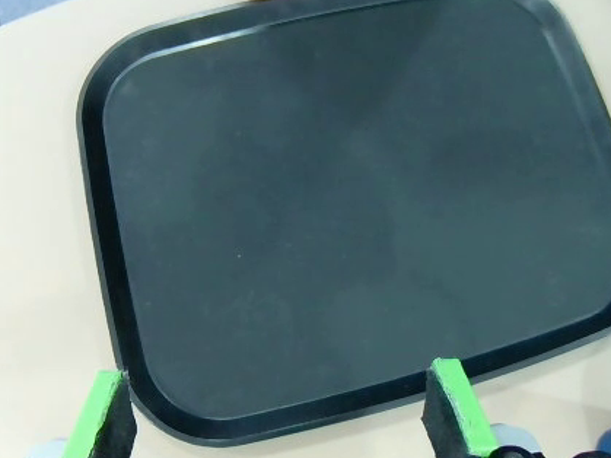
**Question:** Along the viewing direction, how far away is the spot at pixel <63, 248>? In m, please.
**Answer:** 0.313 meters

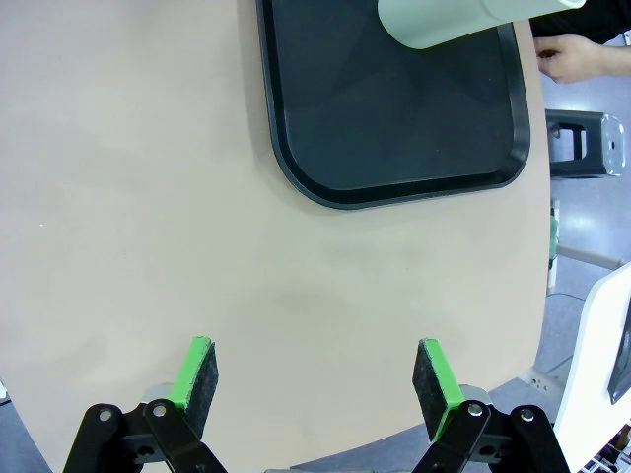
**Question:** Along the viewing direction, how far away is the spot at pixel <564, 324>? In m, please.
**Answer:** 1.823 meters

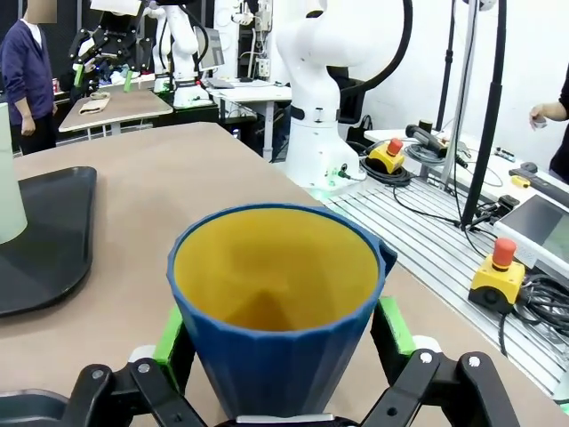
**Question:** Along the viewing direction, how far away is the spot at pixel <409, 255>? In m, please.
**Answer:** 0.553 meters

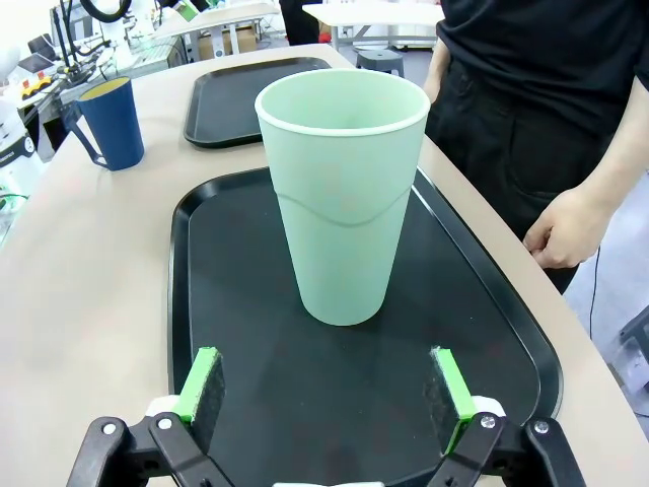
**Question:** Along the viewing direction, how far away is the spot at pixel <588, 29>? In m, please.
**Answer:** 0.264 meters

